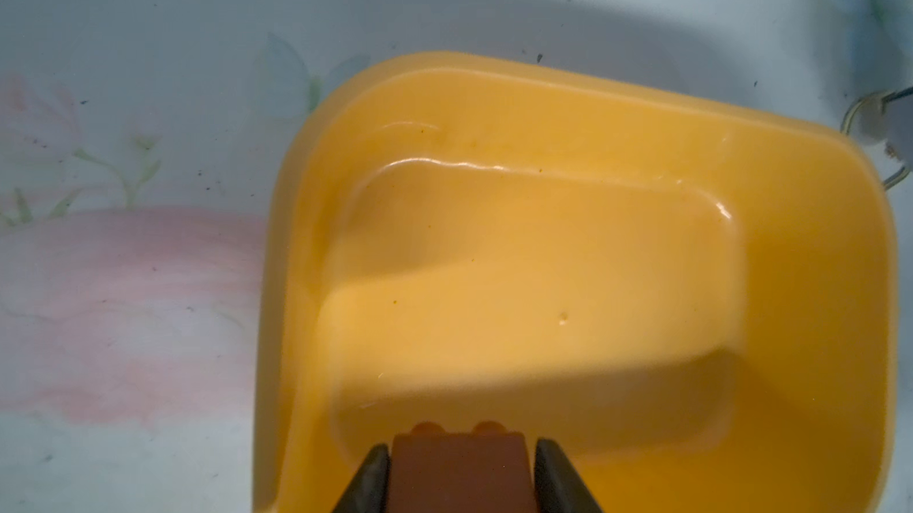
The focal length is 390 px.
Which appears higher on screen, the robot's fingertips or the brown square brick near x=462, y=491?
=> The robot's fingertips are higher in the image.
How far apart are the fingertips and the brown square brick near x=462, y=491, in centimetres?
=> 1.6 centimetres, roughly.
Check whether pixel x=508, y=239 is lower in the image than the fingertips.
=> No.
